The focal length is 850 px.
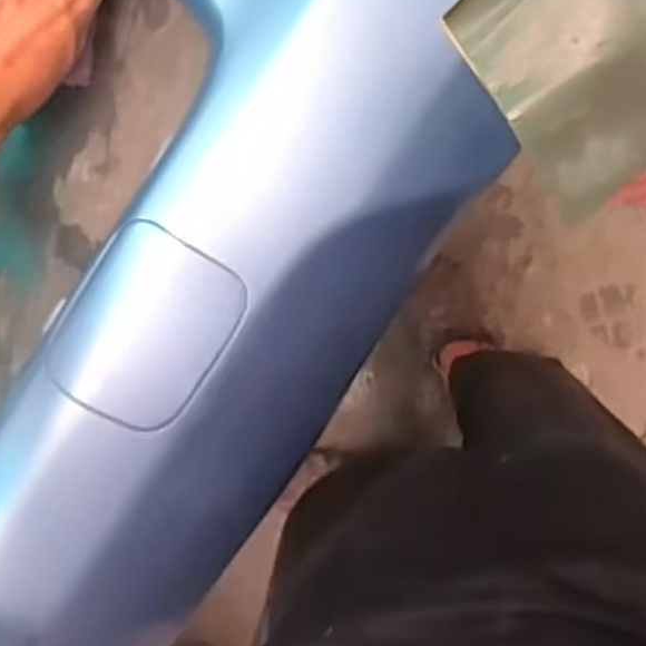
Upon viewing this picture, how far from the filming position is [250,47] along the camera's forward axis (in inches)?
17.17

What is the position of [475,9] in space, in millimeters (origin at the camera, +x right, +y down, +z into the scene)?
(58, -119, 308)

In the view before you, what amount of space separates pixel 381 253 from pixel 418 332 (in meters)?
0.807

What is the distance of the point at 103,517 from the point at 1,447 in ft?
0.200

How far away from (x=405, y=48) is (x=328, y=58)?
1.62 inches

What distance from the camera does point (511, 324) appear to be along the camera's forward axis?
1.347m

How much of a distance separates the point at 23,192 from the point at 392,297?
23.7 cm

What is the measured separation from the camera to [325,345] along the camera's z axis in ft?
1.730

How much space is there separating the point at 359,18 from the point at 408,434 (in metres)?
1.017

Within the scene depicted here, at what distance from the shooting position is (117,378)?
443mm

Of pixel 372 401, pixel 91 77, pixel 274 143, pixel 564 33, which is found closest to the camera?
pixel 564 33

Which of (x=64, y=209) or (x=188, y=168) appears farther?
(x=64, y=209)

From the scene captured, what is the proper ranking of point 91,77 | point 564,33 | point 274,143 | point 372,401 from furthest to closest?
point 372,401
point 91,77
point 274,143
point 564,33

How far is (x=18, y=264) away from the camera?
51.7 centimetres

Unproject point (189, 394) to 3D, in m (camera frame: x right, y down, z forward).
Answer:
(-0.067, 0.035, 0.446)

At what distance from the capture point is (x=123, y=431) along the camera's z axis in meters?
0.445

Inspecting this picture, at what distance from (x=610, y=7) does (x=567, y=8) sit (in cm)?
1.6

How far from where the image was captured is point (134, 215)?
43.8 centimetres

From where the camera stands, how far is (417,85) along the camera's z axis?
432 millimetres

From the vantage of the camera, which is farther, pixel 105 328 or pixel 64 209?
pixel 64 209

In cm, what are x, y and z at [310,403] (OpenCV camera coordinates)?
(-0.8, 5.0, 55.8)

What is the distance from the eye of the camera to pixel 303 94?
433 millimetres

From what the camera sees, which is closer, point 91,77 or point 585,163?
point 585,163
